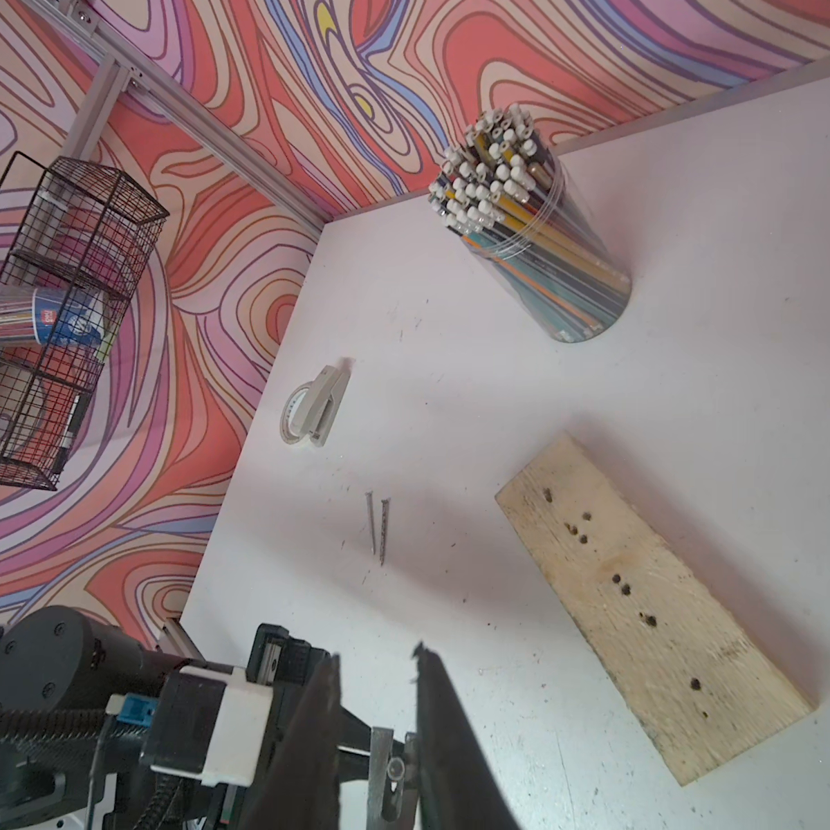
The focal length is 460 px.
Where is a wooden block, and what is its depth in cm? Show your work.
Location: (707, 696)
Edges: (595, 653), (690, 569)
Size in pixels = √((690 − 595)² + (653 − 569)²) = 127 px
True size ≈ 7.8 cm
Distance from the camera = focal length × true size ÷ size in pixels = 460 × 7.8 ÷ 127 = 28.3 cm
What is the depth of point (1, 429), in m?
0.59
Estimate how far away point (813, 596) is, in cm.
27.4
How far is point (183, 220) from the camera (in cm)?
73.8
